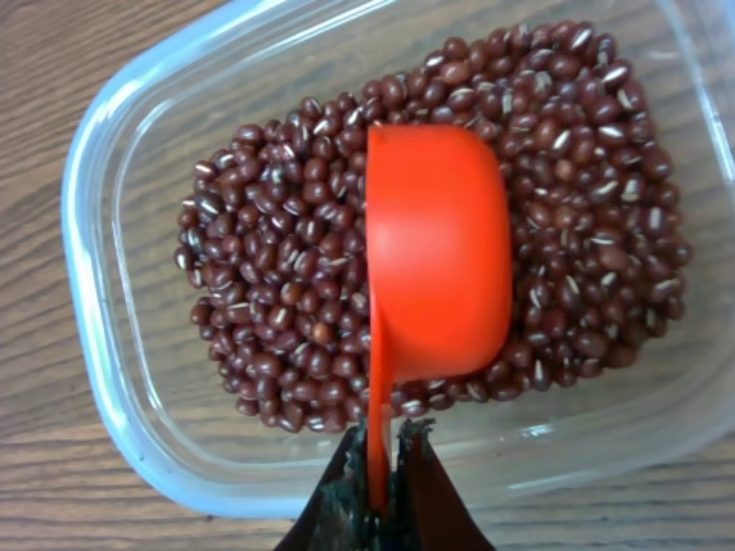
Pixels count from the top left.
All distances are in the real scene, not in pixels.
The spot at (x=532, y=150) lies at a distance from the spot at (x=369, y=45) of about 0.091 m.
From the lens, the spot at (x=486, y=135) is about 0.123 m away.
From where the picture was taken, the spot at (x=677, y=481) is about 0.145 m away.
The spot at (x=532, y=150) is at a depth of 0.120 m.
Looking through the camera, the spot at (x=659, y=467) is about 0.147 m away.
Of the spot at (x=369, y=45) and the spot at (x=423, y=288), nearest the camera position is the spot at (x=423, y=288).
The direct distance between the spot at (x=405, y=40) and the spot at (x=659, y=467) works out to 0.165 m.
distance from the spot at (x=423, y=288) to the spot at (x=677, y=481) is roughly 0.114 m
